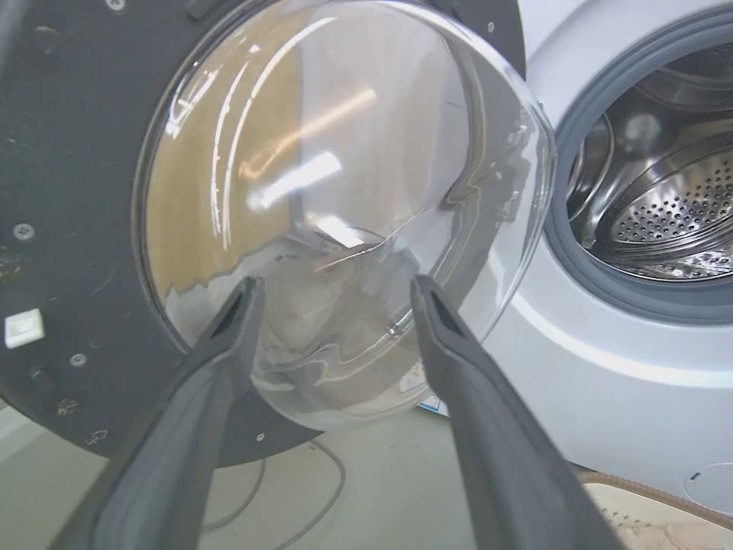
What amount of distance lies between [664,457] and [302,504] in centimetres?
54.3

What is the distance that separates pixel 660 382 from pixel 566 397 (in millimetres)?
121

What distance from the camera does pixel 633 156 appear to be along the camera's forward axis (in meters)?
0.72

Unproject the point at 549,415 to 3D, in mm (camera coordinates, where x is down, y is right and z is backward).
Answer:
(219, 283, -597)

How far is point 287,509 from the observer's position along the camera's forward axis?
0.57 meters

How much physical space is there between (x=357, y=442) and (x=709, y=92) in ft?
2.80

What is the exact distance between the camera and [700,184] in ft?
2.23

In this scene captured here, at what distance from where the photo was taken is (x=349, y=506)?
58.4 cm

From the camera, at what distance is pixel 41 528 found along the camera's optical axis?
505mm

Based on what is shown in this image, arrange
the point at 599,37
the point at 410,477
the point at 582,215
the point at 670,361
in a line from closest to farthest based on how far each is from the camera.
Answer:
the point at 599,37 → the point at 670,361 → the point at 410,477 → the point at 582,215

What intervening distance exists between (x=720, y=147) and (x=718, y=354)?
0.41m

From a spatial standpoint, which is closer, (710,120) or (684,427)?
(684,427)

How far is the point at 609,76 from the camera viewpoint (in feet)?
1.28

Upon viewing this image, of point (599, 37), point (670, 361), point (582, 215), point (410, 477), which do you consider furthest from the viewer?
point (582, 215)

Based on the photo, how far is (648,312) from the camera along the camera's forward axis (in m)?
0.48

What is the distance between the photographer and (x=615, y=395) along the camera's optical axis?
0.54m

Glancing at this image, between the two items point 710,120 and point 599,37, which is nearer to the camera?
point 599,37

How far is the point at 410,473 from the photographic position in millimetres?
634

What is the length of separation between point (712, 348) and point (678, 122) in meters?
0.44

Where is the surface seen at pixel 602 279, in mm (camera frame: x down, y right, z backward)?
(6, 301, -490)

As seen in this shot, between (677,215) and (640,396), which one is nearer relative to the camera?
(640,396)

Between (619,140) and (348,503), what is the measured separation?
813mm

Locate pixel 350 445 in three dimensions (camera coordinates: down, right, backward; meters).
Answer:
(0.306, -0.030, -0.674)
